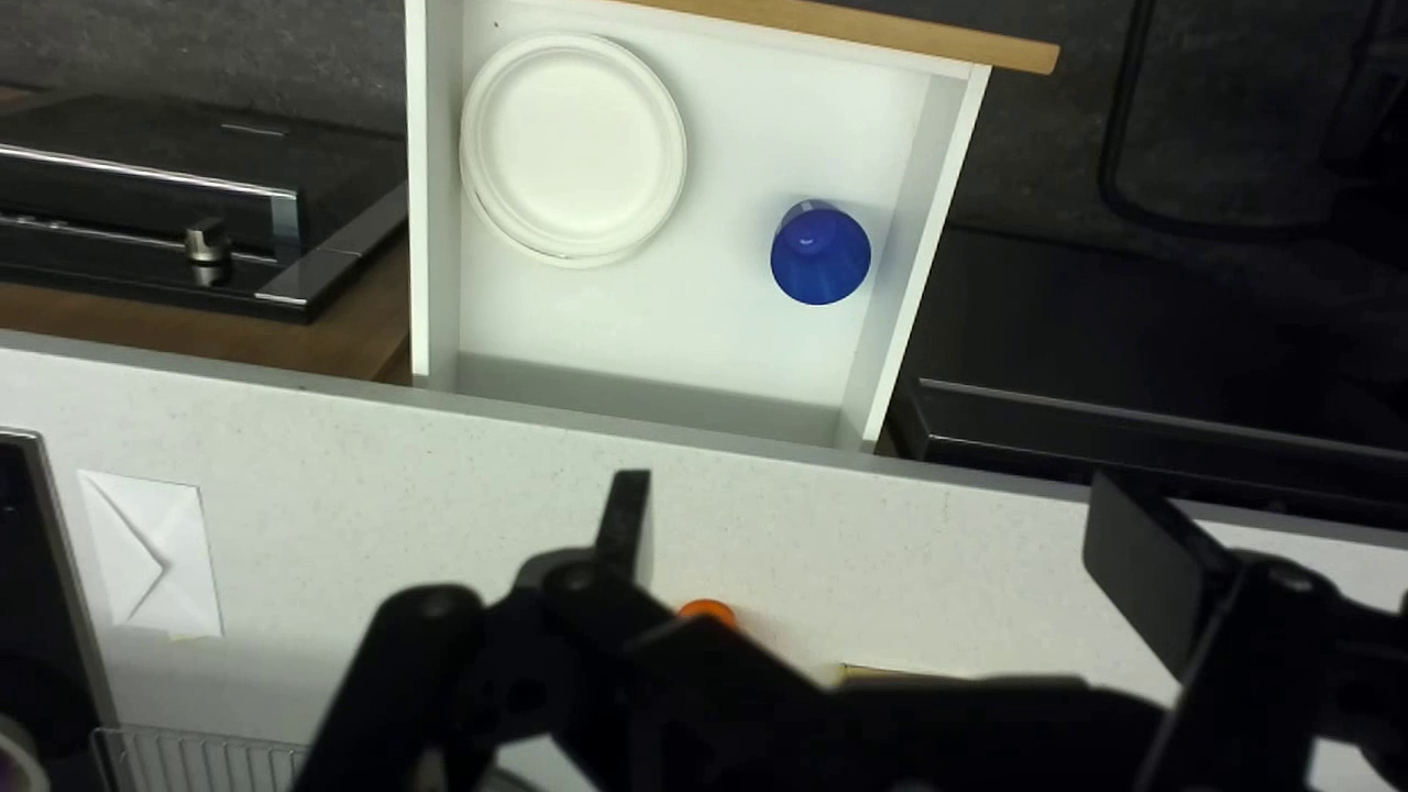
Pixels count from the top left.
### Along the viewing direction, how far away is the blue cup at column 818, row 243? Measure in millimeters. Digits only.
607

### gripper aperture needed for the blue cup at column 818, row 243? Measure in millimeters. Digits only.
76

